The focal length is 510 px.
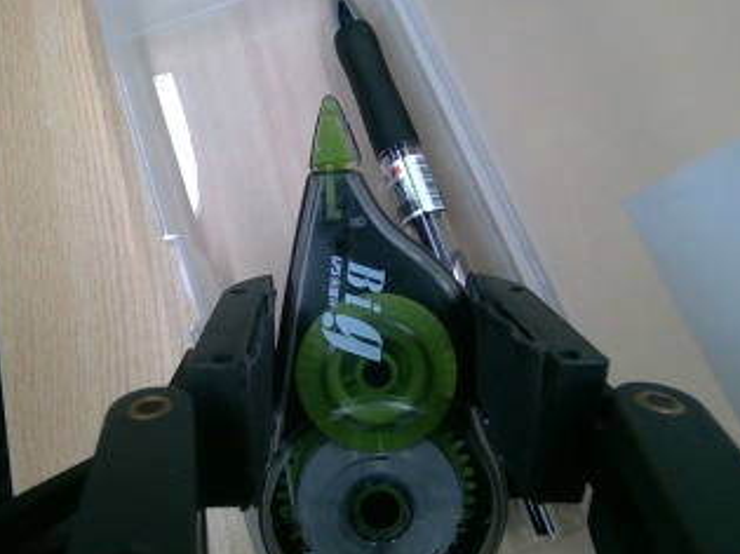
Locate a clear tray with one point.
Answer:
(184, 149)

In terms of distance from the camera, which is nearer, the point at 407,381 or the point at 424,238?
the point at 407,381

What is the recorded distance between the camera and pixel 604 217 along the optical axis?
0.137m

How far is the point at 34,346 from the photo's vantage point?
12.5 cm

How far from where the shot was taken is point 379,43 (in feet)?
0.484

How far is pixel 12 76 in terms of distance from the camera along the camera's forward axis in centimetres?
14.3

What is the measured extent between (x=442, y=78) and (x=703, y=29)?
74mm

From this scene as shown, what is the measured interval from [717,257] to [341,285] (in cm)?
10.1

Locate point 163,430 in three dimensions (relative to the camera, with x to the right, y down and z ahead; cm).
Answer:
(-2.6, 1.9, 6.1)

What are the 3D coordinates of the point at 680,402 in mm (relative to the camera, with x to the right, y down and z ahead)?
(41, 17, 70)

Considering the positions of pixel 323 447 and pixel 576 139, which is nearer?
pixel 323 447

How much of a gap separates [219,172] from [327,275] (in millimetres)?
63

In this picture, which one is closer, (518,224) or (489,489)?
(489,489)

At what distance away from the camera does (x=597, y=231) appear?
13.5 cm

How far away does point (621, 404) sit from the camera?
2.73 inches

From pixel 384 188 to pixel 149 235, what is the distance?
6.4 cm

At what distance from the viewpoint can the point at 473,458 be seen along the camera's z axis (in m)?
0.088

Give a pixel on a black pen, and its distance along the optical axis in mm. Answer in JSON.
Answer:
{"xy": [393, 127], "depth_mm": 129}

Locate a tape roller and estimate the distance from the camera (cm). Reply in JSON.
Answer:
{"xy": [365, 386], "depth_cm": 8.9}

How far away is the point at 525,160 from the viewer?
14.0 centimetres
